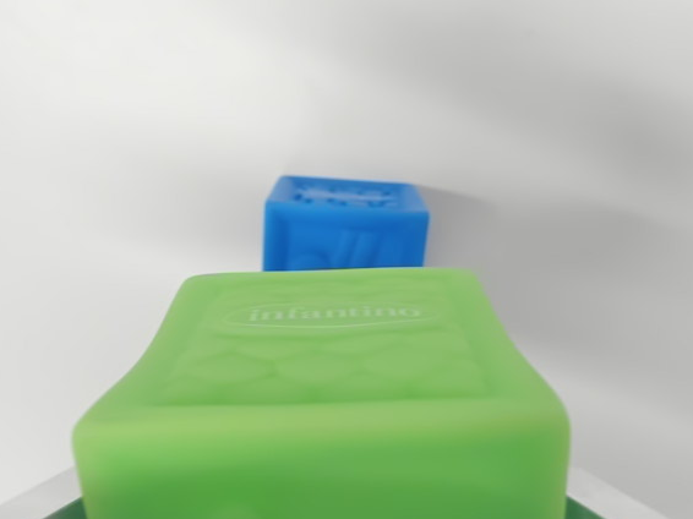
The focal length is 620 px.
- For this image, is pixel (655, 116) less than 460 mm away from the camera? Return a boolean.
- True
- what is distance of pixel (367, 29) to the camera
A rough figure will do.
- Roughly 232 mm from the viewpoint.
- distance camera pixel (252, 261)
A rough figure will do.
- Somewhere near 256 mm.
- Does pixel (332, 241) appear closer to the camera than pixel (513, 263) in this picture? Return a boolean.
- True
